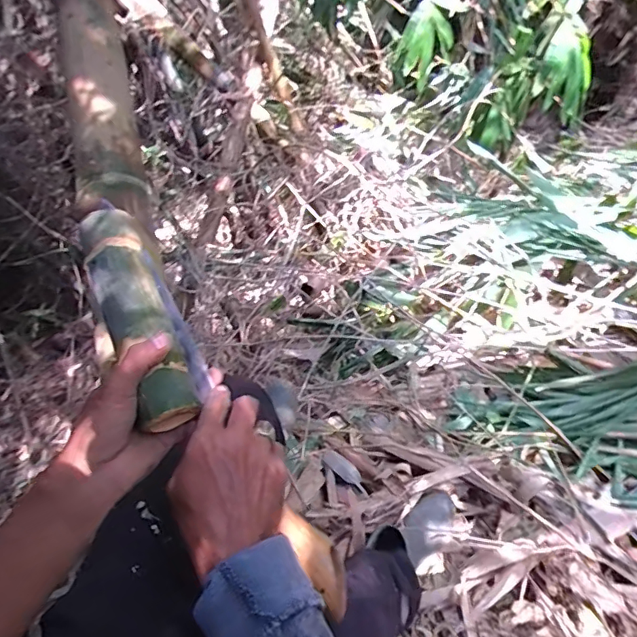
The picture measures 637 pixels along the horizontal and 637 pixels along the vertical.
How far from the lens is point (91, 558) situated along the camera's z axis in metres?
0.473

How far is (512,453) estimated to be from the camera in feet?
4.028

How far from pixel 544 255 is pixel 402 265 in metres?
0.455

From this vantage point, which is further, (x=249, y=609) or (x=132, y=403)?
(x=132, y=403)

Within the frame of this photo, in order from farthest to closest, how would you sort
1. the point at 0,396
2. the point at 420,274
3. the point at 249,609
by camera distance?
the point at 0,396 > the point at 420,274 > the point at 249,609

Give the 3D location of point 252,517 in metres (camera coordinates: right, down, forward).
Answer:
(-0.047, 0.140, 0.355)

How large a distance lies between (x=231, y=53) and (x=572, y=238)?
184.4cm

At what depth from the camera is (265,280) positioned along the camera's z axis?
191.4 cm

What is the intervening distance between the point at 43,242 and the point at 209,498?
2.257m

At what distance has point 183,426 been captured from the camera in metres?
0.434

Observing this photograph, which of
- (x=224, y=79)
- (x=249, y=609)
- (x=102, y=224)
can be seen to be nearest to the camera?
(x=249, y=609)

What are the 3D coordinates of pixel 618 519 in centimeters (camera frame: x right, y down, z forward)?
(59.6, 40.0, 100.6)

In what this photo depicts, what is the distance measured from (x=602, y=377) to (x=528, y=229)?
58.1cm

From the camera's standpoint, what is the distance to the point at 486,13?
232.0cm

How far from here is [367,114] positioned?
2.580 meters

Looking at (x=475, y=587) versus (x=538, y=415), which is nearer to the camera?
(x=475, y=587)

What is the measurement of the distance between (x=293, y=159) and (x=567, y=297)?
113.0 centimetres

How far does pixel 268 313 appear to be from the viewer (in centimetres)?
176.3

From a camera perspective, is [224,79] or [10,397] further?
[10,397]

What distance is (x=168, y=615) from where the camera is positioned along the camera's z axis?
42.4 cm

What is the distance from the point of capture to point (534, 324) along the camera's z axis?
4.989 ft

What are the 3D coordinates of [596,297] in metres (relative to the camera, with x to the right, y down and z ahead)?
(0.818, -0.063, 1.487)

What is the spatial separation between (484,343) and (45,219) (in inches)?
80.41
